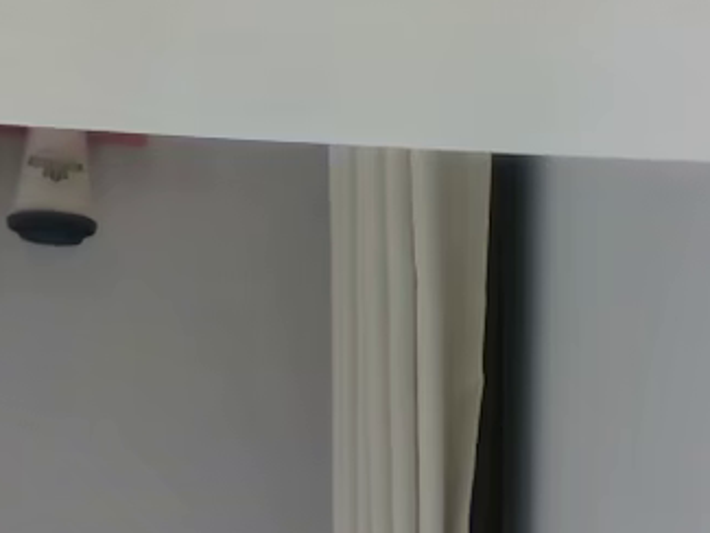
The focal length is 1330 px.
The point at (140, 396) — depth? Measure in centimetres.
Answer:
Maybe 148.2 centimetres.
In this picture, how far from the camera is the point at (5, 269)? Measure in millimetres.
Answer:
It's roughly 1502 millimetres from the lens.
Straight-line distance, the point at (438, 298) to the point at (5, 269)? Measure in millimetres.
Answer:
The distance is about 534 millimetres.
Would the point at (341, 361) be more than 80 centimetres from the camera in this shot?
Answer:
yes
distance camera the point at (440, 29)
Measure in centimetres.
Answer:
I'd say 46.0 centimetres.
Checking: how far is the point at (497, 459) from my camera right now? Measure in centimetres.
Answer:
About 125.2 centimetres from the camera.
